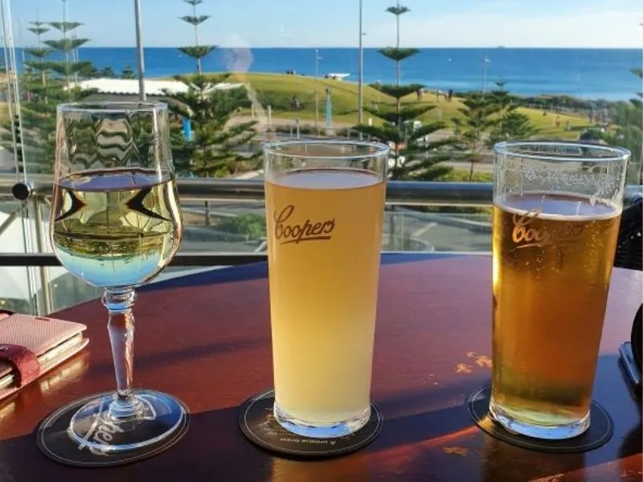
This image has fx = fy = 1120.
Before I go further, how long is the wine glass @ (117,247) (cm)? About 19.0 centimeters, I think.
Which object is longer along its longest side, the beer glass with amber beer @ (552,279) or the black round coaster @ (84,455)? Going with the beer glass with amber beer.
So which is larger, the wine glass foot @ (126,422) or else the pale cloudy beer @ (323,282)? It's the pale cloudy beer.
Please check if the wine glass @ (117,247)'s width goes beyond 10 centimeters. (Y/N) N
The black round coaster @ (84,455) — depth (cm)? The depth is 58.8 centimeters.
